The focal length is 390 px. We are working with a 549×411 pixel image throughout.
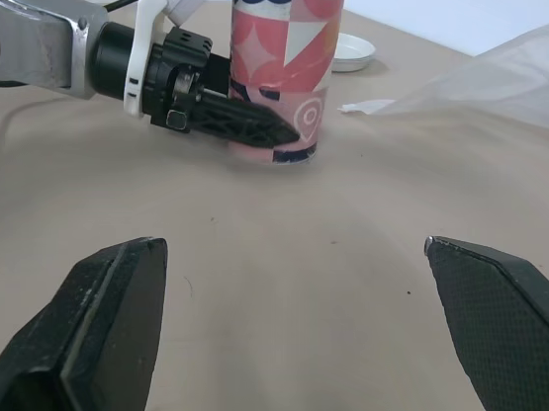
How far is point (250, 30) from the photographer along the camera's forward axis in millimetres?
232

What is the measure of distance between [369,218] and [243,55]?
12.8cm

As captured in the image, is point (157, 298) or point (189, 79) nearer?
point (157, 298)

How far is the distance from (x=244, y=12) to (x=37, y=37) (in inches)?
4.95

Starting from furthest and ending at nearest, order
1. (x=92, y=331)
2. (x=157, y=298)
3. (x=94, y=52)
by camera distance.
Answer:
1. (x=94, y=52)
2. (x=157, y=298)
3. (x=92, y=331)

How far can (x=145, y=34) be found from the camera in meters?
0.231

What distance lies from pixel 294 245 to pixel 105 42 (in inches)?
6.86

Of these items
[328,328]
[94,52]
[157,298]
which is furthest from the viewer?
[94,52]

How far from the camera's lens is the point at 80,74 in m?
0.246

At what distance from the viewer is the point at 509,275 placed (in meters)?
0.073

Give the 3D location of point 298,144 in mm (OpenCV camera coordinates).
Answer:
(16, -43, 276)

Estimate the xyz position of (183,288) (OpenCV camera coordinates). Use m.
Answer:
(-0.044, 0.040, 0.185)

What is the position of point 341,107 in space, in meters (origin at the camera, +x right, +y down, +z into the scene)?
(0.063, -0.093, 0.371)

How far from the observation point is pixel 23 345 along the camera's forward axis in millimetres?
55

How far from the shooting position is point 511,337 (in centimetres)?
7.0

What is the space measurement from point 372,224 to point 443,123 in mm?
179

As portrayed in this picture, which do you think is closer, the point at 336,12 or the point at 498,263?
the point at 498,263

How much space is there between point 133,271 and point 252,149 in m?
0.210

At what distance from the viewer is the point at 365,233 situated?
0.761ft

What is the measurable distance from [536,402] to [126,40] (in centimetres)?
26.6

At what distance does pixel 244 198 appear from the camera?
0.822 ft

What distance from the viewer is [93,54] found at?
0.245m

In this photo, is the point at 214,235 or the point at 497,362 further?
the point at 214,235
